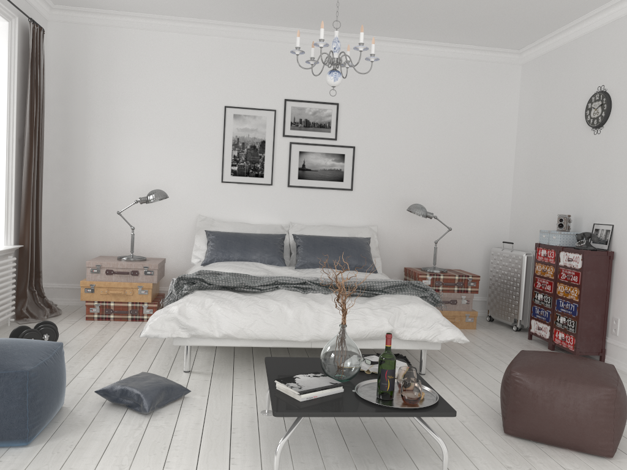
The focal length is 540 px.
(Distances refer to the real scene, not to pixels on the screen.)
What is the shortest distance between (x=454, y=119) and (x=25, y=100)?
4.38 m

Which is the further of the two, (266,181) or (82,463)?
(266,181)

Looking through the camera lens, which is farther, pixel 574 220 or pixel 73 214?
pixel 73 214

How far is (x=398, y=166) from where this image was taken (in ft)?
19.9

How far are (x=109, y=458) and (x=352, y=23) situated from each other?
179 inches

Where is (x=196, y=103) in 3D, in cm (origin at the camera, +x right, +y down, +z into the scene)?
(-124, -139, 573)

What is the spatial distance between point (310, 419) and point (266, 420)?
25 centimetres

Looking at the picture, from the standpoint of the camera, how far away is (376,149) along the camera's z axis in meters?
6.01

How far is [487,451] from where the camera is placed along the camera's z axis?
274 centimetres

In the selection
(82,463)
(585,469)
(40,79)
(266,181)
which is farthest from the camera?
(266,181)

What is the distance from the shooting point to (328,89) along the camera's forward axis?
5899 mm

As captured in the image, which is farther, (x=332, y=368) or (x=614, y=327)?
(x=614, y=327)

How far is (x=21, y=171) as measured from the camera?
4992 millimetres

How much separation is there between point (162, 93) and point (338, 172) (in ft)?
6.67

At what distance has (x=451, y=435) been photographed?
2.91 meters

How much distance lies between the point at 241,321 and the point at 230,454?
1.13 m

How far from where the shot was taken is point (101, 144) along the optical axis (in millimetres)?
5626

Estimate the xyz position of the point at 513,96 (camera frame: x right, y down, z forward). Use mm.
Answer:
(2276, -1572, 6182)

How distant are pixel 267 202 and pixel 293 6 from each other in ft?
6.53

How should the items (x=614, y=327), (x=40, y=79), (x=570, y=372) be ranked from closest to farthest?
(x=570, y=372)
(x=614, y=327)
(x=40, y=79)

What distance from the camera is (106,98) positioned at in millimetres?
5601

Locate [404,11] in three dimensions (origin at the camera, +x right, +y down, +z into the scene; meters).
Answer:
(0.85, -2.09, 5.07)

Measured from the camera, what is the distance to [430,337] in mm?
3689
